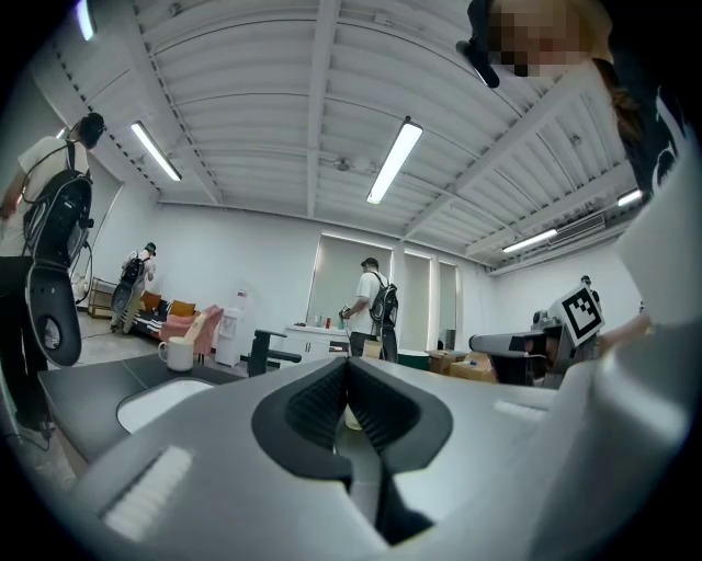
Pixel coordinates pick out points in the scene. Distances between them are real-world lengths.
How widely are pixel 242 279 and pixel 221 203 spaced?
162.0cm

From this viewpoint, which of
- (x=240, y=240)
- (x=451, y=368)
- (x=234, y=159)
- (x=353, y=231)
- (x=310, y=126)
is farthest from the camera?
(x=353, y=231)

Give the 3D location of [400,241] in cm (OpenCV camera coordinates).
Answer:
(118.3, -82.5, 360.7)

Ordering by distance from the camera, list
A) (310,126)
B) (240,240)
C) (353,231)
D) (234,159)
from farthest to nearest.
(353,231), (240,240), (234,159), (310,126)

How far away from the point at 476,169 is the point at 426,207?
1123 millimetres

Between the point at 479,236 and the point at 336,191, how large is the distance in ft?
10.633

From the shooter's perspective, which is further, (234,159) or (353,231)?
(353,231)

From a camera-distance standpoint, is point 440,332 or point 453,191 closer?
point 453,191

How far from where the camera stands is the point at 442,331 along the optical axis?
352.7cm

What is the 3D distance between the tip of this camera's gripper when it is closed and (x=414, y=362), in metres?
2.845

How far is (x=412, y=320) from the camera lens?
3338mm

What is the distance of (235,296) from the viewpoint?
225.7 cm

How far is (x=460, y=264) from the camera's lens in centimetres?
389.1

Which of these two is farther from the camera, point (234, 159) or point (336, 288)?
point (336, 288)

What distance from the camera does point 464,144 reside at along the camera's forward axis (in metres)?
1.346

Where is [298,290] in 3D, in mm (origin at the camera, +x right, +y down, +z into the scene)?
(-898, 236, 2911)

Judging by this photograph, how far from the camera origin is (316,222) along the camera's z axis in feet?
10.690

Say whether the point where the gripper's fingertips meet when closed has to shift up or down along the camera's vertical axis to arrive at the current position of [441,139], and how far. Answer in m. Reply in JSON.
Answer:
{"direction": "up", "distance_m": 1.607}

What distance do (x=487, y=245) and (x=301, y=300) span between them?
4.139m

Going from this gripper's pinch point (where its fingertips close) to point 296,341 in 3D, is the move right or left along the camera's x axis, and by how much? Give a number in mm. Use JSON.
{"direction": "left", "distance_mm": 738}

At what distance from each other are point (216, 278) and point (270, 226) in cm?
142.7

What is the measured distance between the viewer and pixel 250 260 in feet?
9.148

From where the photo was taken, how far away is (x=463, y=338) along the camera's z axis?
3452mm

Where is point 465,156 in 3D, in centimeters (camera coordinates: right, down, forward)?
(142.2, -148.5, 149.0)

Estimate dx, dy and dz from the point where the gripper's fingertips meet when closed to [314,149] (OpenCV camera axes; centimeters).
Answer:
(-39.6, -150.7, 146.5)

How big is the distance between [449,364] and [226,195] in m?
5.178

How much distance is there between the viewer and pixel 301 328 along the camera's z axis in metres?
2.234
